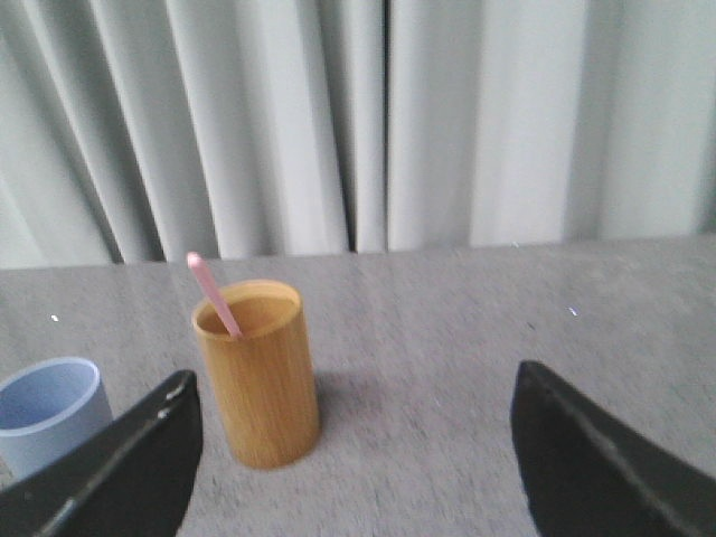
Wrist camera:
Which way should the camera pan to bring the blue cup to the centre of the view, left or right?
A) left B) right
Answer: A
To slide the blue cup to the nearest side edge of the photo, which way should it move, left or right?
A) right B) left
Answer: B
